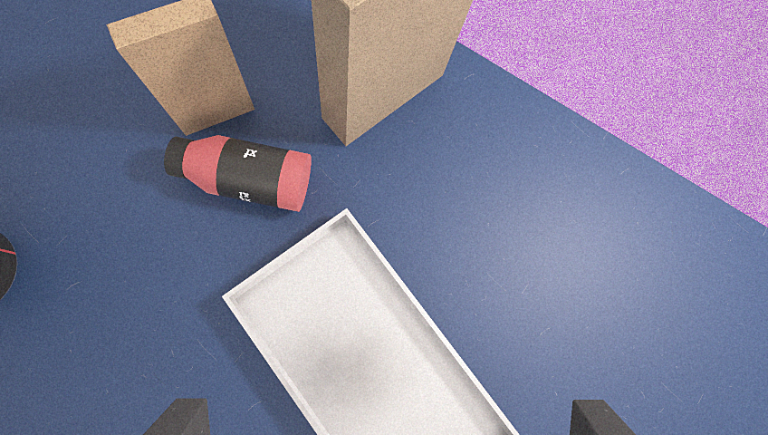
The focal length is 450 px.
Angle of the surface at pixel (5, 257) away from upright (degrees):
0°
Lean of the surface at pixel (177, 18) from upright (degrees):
90°
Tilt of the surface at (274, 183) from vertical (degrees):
61°
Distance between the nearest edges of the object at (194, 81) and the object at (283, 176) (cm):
1.2 centimeters
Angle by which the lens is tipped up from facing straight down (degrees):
15°
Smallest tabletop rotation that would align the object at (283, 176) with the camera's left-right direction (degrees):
11°
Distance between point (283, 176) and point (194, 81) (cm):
8.8 centimeters
